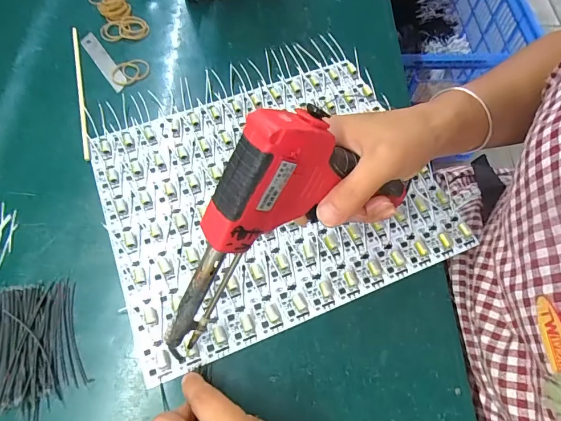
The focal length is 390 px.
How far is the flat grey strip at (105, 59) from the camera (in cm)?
44.7
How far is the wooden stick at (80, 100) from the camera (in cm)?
42.0
